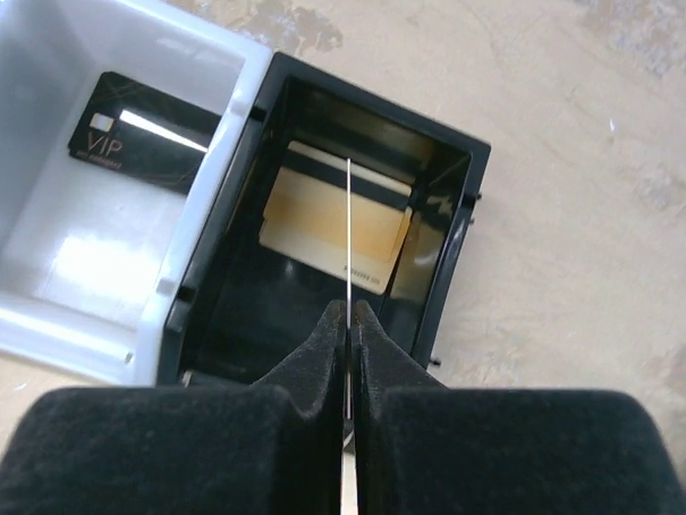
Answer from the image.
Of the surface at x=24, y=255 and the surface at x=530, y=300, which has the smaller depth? The surface at x=24, y=255.
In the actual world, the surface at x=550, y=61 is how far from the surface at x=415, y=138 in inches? ~7.1 in.
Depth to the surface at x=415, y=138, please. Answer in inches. ~9.4 in.
